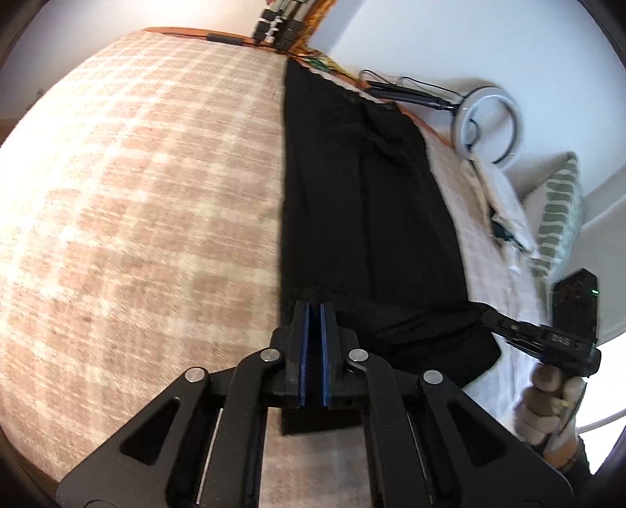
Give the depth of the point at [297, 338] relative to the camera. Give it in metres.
Relative to the camera, the point at [297, 338] sits at a depth of 0.083 m.

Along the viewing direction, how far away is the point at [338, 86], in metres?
The estimated depth of the point at [338, 86] from the camera is 0.324 m.

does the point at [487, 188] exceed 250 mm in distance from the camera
yes

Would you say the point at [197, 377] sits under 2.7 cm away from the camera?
no

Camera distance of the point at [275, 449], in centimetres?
The distance between the lens and the point at [275, 449] is 10.1 cm.

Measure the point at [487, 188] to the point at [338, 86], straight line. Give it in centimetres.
Measured point to point, the point at [487, 188] and the point at [338, 86] are 35.5 cm apart.

